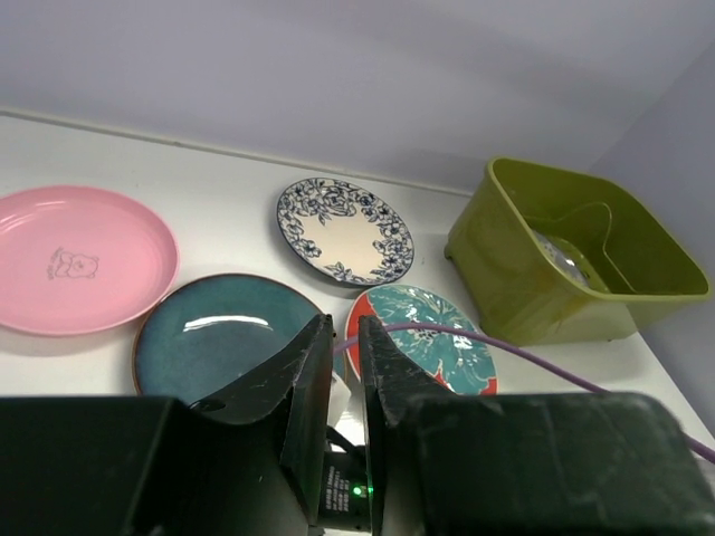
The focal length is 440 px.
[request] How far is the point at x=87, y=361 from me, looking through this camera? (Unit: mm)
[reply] 409 mm from the camera.
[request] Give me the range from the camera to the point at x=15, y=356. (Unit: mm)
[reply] Roughly 388 mm.
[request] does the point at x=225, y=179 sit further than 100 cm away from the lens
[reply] No.
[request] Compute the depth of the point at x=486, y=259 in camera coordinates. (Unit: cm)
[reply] Around 64.6 cm.
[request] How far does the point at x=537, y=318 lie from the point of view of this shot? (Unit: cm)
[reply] 58.2 cm.
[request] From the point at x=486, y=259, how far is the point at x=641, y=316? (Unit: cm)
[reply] My estimate is 23.9 cm.
